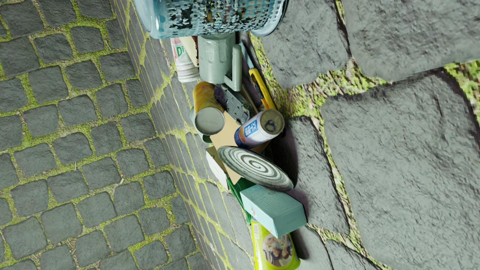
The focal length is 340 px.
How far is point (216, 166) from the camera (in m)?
1.024
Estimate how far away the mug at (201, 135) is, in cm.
99.8
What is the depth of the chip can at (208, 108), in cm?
85.9
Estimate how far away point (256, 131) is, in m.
0.642
